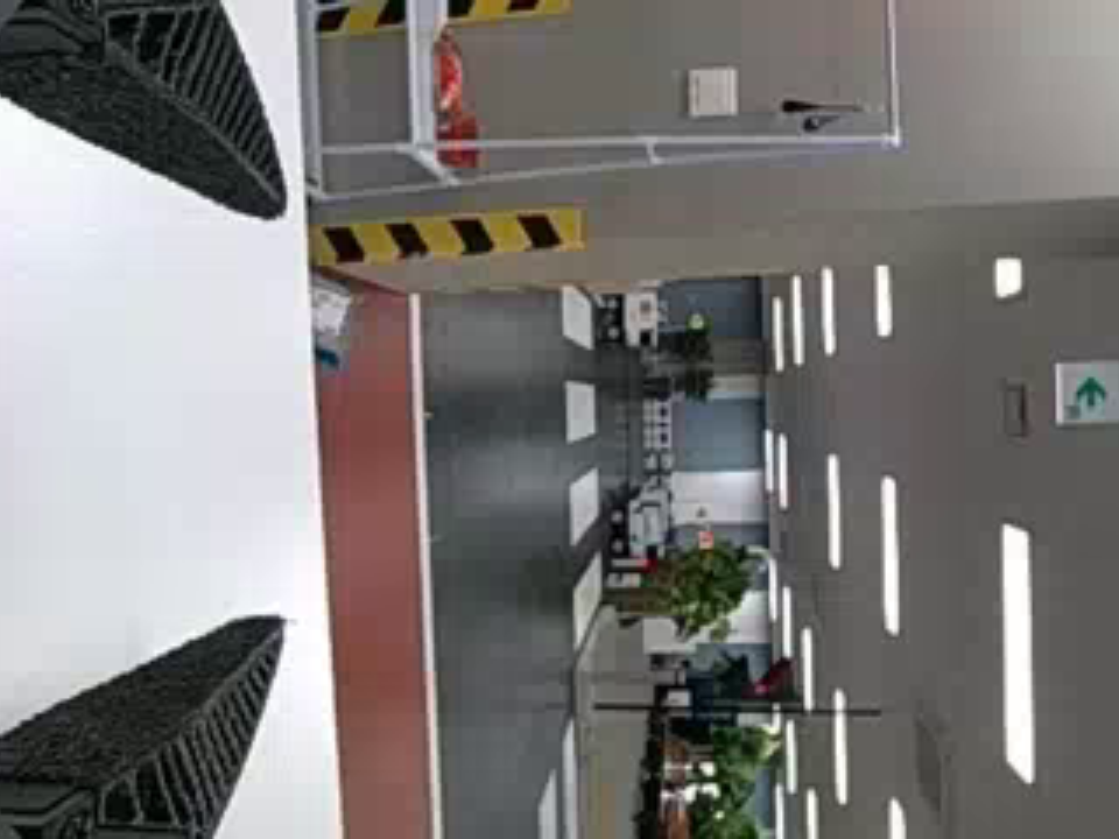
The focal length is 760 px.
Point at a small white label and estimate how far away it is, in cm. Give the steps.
Pixel: (1089, 379)
Edge pixels: (1092, 361), (1092, 424)
Apparent span = 424 - 361 = 63 px
Actual span ≈ 23.0 cm
Distance = focal length × actual span / apparent span = 760 × 23.0 / 63 = 277.5 cm
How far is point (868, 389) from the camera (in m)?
6.879
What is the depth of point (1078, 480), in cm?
319.0
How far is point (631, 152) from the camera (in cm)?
201.4
